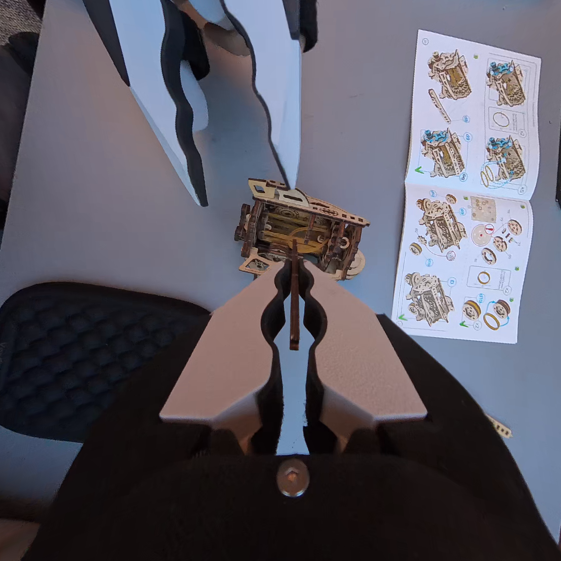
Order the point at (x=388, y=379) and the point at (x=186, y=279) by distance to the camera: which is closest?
The point at (x=388, y=379)
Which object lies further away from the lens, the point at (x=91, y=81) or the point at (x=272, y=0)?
The point at (x=91, y=81)
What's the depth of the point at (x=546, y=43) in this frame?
28.4 cm
